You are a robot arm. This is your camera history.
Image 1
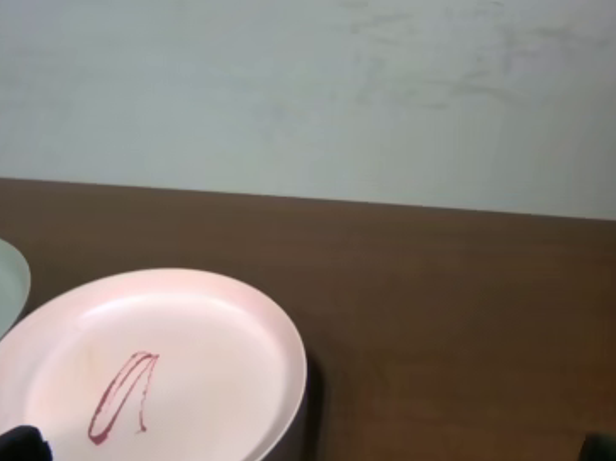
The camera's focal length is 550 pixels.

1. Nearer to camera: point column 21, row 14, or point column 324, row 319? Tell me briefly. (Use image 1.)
Point column 324, row 319 is closer to the camera.
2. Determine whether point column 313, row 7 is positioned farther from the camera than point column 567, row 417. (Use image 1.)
yes
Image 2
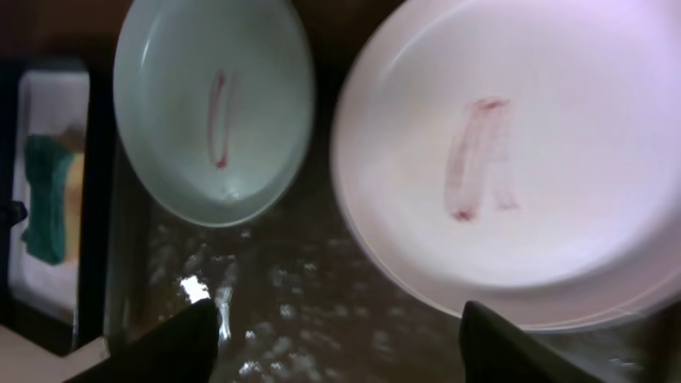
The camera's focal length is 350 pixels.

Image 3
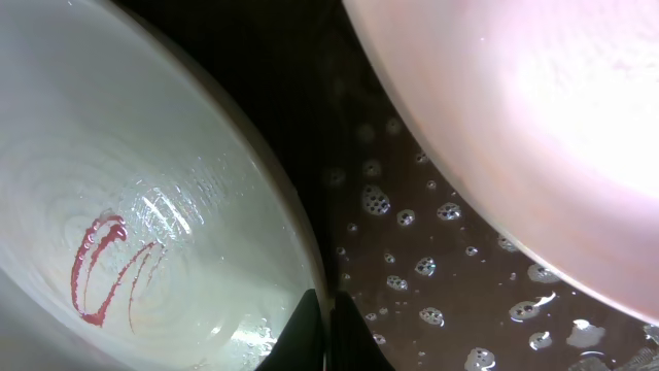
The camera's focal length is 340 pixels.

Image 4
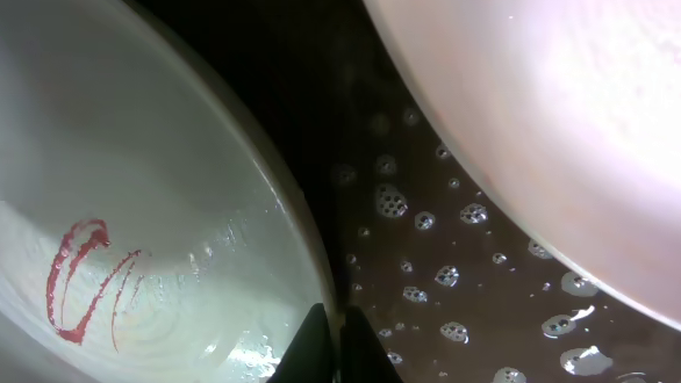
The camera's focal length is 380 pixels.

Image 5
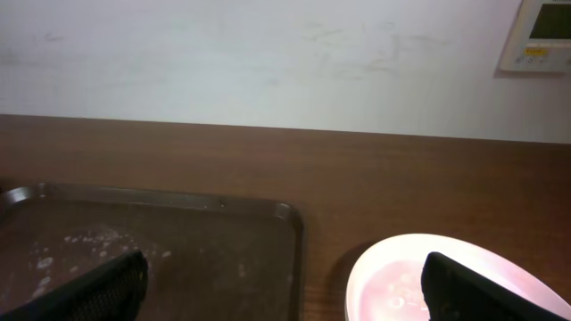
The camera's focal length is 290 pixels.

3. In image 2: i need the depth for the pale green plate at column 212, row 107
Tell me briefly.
The depth is 26.8 cm.
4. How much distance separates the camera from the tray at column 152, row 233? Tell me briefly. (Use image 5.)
Depth: 34.2 cm.
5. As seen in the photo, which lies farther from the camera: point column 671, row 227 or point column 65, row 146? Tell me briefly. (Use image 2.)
I think point column 65, row 146.
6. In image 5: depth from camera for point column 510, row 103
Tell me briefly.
Close to 55.8 cm.
